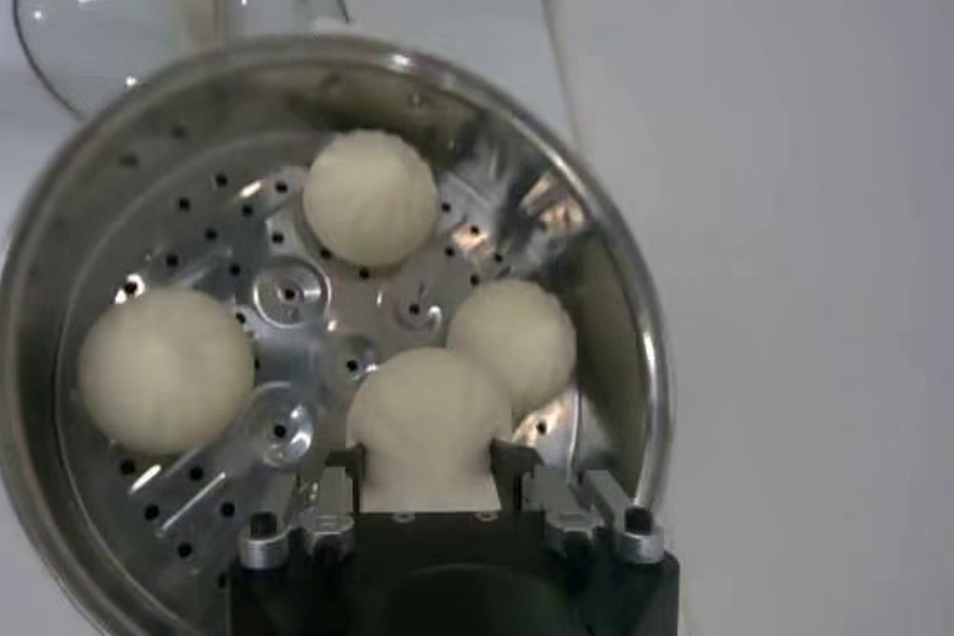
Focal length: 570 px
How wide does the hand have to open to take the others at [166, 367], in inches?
about 2.8 inches

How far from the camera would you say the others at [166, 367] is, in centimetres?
about 23.0 centimetres

